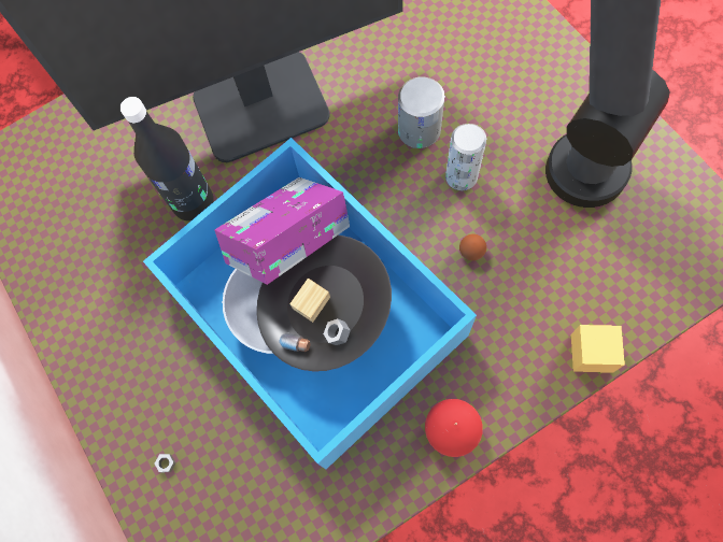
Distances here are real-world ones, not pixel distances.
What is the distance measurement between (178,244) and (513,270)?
53.1cm

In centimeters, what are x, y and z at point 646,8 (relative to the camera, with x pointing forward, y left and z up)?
(81.0, -31.8, 29.5)

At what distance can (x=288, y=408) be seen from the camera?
3.550ft

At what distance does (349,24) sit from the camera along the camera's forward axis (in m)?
1.152

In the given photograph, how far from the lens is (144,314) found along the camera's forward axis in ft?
3.760

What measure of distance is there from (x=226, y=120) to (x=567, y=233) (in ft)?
2.026

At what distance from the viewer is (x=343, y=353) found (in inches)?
39.80

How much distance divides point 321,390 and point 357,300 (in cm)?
16.0

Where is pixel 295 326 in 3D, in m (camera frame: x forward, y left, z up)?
(1.057, 0.100, -0.084)

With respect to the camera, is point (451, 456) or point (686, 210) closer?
point (451, 456)

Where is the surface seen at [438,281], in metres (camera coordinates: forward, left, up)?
(1.016, -0.110, -0.015)

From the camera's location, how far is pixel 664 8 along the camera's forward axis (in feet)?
7.268

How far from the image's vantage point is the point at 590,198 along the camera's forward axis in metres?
1.140

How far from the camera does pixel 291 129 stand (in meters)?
1.236

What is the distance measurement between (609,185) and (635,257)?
12.1 centimetres

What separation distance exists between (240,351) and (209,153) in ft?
1.210

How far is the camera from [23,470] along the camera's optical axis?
3.286ft

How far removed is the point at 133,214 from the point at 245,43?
0.355 metres

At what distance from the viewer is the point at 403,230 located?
1173 mm
